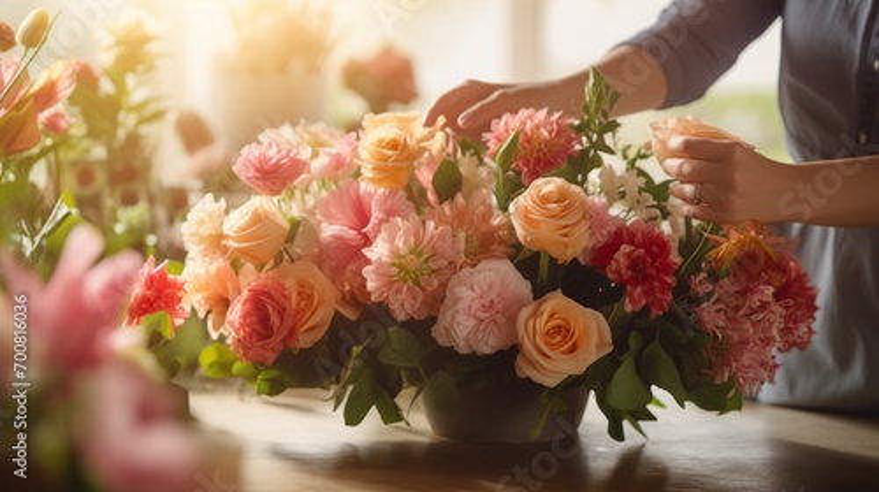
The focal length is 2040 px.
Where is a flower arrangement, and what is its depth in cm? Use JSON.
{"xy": [482, 267], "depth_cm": 156.5}
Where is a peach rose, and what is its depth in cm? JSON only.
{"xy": [684, 130], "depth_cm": 167.2}
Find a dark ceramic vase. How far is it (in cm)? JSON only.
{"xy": [503, 413], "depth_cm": 166.4}
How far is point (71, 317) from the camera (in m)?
0.919
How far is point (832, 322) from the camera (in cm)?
201.8
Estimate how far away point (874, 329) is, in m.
2.002
